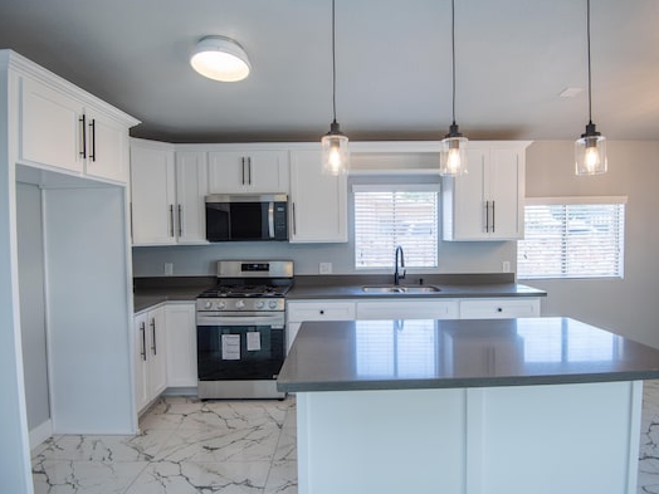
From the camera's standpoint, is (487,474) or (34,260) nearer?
(487,474)

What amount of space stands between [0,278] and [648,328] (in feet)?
17.9

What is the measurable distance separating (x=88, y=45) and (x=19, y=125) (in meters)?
0.76

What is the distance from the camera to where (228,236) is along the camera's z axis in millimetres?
3294

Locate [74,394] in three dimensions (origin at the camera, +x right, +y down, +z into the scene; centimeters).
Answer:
(-186, 109, 264)

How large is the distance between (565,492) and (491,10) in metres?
2.46

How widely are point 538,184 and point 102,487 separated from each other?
442 centimetres

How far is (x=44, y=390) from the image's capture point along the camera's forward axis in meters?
2.62

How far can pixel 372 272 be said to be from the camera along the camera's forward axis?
360 centimetres

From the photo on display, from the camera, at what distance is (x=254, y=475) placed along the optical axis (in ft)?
6.91

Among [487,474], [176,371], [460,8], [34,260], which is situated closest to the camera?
[487,474]

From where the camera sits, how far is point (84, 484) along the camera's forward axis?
212 centimetres

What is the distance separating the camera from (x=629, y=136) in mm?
3436

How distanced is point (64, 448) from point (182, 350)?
0.96 metres

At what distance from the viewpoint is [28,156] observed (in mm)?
1749

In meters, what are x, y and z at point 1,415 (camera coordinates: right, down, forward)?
(-1.51, 0.78, 1.68)

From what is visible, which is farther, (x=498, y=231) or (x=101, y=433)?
(x=498, y=231)

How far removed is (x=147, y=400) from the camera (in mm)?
2825

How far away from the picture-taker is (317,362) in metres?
1.42

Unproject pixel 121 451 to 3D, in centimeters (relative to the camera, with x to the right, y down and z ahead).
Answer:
(-141, 140, 242)

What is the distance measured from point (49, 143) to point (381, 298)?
242cm

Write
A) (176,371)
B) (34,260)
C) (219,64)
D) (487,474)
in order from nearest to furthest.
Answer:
(487,474), (219,64), (34,260), (176,371)

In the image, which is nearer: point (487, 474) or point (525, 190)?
point (487, 474)
